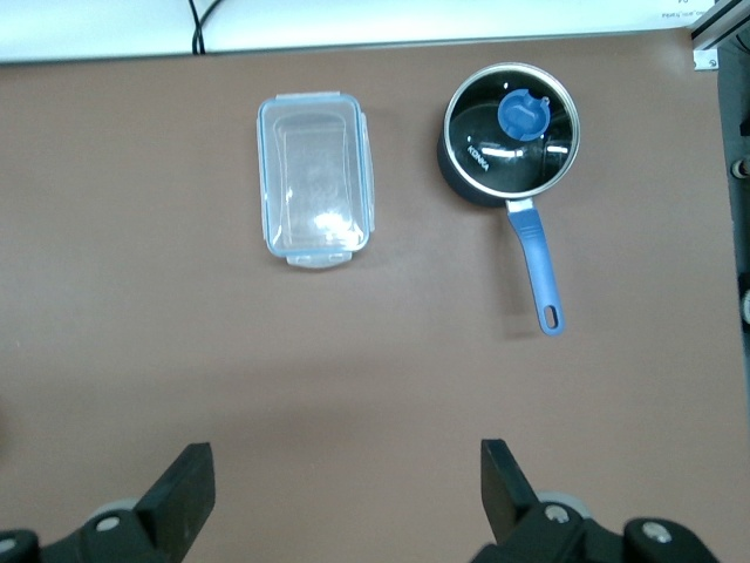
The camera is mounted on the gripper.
the blue handle depth value:
53 cm
object width the blue handle:
6 cm
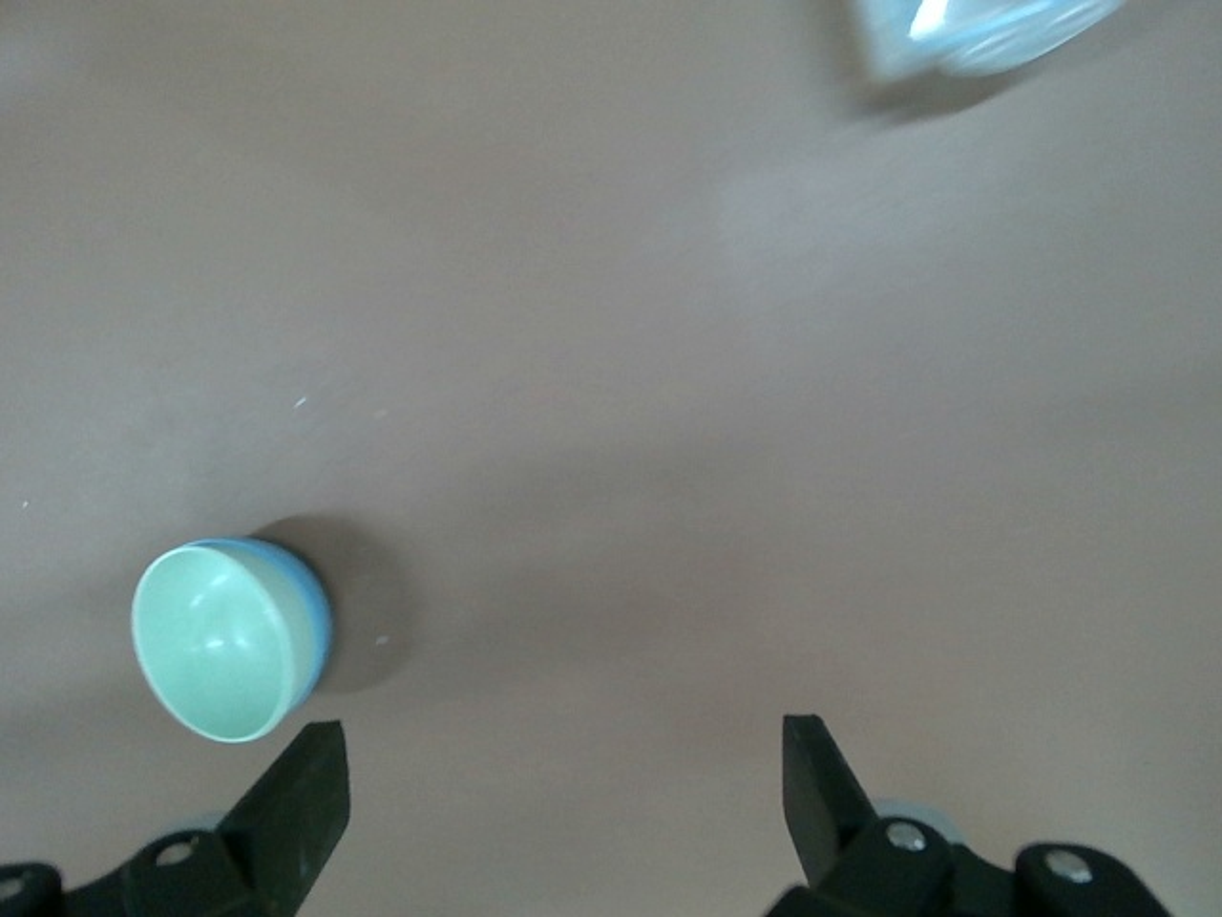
the green bowl at (218,642) depth value:
52 cm
object width the blue bowl at (317,595):
13 cm
